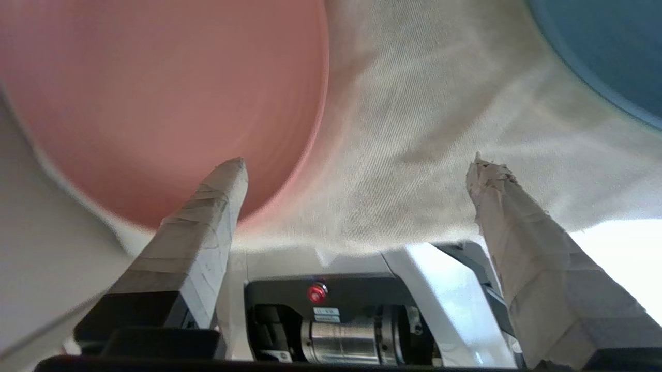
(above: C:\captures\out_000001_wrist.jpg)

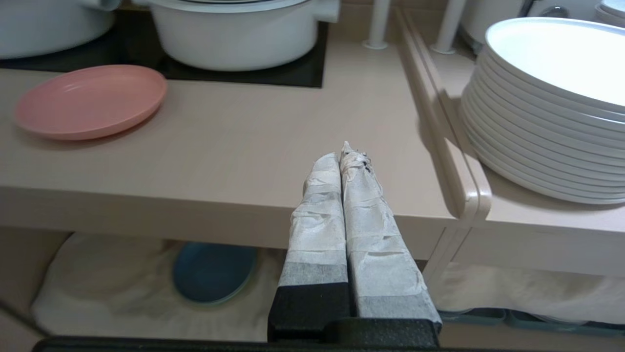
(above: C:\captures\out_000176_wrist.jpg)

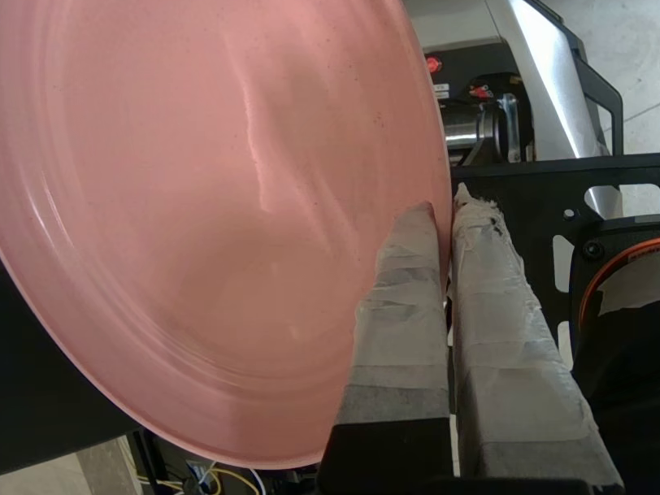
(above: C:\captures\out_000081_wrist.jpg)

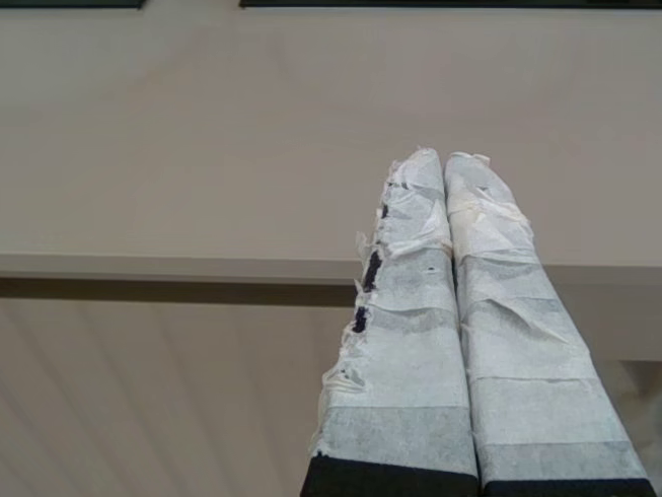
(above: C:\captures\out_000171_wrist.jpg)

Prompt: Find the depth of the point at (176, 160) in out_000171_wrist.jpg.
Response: approximately 37.0 centimetres

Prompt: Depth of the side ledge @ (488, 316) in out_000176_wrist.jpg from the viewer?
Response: approximately 67.8 centimetres

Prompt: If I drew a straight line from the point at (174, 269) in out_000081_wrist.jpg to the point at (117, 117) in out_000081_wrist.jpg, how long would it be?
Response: approximately 5.9 centimetres

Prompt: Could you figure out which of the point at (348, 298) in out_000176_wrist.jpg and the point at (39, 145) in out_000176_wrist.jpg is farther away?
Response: the point at (39, 145) in out_000176_wrist.jpg

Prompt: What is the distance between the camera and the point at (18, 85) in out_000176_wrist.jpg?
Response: approximately 48.0 centimetres

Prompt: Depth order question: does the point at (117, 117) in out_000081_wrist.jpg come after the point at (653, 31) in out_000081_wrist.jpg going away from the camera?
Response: nope

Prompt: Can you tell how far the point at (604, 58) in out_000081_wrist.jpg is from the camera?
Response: approximately 85.9 centimetres

